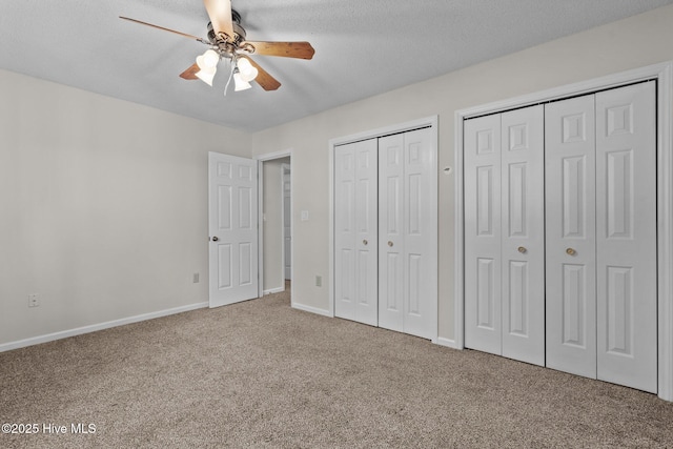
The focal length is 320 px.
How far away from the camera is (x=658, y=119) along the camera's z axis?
2076 mm

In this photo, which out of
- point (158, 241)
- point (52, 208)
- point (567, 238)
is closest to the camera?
point (567, 238)

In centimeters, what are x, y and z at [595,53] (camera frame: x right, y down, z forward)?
(183, -121, 228)

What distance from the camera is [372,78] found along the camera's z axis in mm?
3049

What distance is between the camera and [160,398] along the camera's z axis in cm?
208

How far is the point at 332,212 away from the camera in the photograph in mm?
3869

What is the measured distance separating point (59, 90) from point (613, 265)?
4980 millimetres

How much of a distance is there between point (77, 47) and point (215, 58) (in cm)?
135

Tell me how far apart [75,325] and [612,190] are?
4832mm

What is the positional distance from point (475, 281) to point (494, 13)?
2.02 m

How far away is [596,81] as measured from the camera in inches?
89.0

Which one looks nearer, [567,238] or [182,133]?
[567,238]

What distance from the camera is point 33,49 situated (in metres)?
2.51

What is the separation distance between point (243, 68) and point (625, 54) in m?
2.55

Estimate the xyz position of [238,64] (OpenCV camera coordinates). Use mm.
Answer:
(-639, -1038, 2102)

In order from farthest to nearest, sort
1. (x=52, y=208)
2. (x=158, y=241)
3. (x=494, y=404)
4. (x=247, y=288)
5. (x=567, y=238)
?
(x=247, y=288) > (x=158, y=241) > (x=52, y=208) > (x=567, y=238) > (x=494, y=404)

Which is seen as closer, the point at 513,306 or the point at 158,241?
the point at 513,306

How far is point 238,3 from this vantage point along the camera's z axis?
196cm

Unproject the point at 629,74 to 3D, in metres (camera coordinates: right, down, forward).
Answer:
(1.95, -1.00, 2.16)

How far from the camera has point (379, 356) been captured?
272cm

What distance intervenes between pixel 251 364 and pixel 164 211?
7.70 ft

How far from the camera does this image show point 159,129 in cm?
388

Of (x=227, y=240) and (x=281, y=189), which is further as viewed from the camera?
(x=281, y=189)
